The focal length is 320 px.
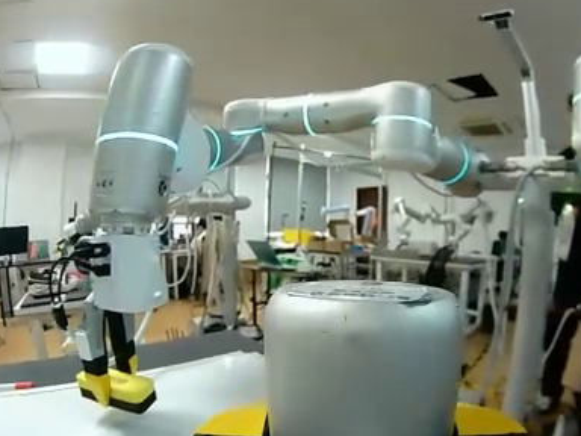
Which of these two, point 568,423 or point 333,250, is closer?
point 568,423

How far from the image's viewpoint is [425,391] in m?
0.057

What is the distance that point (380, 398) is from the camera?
0.184ft

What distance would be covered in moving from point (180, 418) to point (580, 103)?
0.724m

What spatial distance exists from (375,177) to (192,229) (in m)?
3.296

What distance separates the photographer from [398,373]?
0.057 m

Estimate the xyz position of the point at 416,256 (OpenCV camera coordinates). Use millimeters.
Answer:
(1355, 403, 3247)

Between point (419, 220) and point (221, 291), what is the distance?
251.8 centimetres

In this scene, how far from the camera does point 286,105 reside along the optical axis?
70.9cm

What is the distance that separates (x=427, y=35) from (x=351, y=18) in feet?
2.072

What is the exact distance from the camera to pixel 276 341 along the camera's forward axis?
69mm

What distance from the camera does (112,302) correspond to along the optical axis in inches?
10.97

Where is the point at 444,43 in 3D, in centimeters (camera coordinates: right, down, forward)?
(117.3, -155.3, 221.4)

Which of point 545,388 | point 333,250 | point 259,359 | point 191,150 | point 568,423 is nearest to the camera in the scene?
point 191,150

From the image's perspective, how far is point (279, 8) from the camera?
82.65 inches

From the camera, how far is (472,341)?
247.9 centimetres

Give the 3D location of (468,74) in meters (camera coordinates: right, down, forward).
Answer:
(1.640, -1.511, 2.616)

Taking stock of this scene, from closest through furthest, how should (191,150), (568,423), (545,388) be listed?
(191,150), (568,423), (545,388)

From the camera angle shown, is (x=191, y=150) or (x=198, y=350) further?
(x=198, y=350)

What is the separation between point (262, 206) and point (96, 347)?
496.7cm

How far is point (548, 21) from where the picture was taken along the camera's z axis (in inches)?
55.96

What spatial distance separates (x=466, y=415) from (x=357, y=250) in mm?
4329

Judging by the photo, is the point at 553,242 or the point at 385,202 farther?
the point at 385,202
